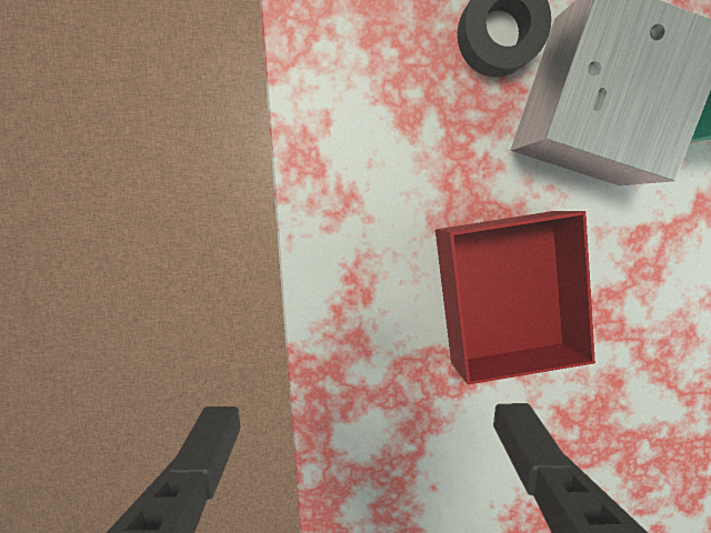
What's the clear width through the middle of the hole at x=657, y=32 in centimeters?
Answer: About 1 centimetre.
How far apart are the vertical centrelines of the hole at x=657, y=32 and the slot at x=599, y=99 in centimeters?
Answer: About 5 centimetres.
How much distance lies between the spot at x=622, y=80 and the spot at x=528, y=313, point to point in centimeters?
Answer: About 18 centimetres.
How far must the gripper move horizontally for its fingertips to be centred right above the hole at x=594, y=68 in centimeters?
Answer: About 21 centimetres.
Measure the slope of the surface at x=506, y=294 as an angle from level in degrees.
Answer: About 0°.
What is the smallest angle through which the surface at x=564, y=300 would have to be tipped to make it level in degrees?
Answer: About 89°.
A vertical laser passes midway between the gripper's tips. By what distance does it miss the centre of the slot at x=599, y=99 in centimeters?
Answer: About 21 centimetres.
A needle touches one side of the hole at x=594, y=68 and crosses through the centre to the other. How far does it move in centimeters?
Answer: About 1 centimetre.
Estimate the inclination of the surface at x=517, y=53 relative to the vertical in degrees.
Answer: About 90°.
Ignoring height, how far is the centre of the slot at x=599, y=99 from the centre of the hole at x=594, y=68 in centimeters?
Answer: About 2 centimetres.
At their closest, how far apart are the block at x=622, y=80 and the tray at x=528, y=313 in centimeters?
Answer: About 3 centimetres.
